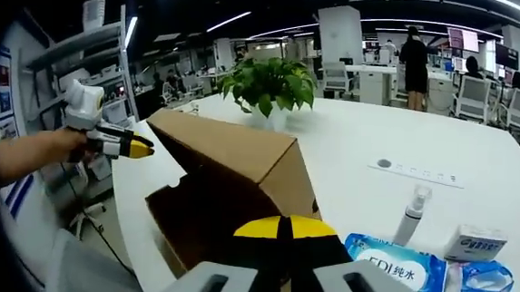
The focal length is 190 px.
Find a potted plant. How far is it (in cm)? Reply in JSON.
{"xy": [267, 88], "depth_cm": 64.6}
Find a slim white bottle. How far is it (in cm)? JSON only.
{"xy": [422, 194], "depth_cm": 19.8}
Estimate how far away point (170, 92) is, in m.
5.25
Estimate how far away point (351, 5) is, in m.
4.50
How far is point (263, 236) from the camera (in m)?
0.09
